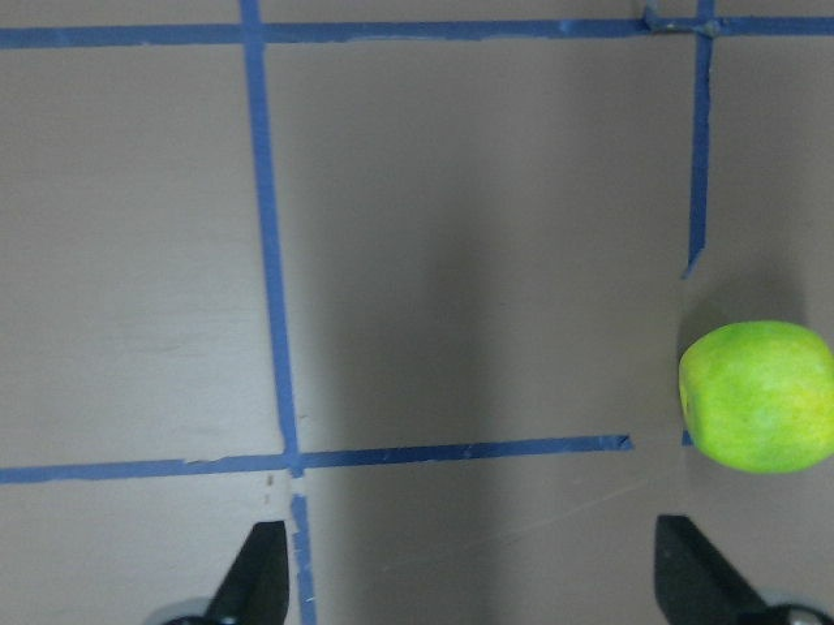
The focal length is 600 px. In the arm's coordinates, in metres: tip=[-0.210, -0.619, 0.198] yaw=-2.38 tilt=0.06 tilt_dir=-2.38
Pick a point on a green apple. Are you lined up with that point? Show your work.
Green apple: pixel (757, 378)
Where the gripper would land: (422, 375)
Gap right in the picture: about 0.170 m
Gap up in the picture: about 0.003 m
Picture right, in the arm's axes = (cos(yaw), sin(yaw)) = (cos(-2.38), sin(-2.38)) = (-0.724, -0.690)
Picture up, in the arm's axes = (-sin(yaw), cos(yaw)) = (0.690, -0.724)
Move = gap right * picture right + gap up * picture up = 0.170 * (-0.724, -0.690) + 0.003 * (0.690, -0.724) = (-0.121, -0.119) m
New position = tip + move = (-0.210, -0.619) + (-0.121, -0.119) = (-0.331, -0.738) m
Distance to move = sqrt((-0.121)^2 + (-0.119)^2) = 0.170 m
Lined up (within 0.02 m)? 0.170 >= 0.02, so no
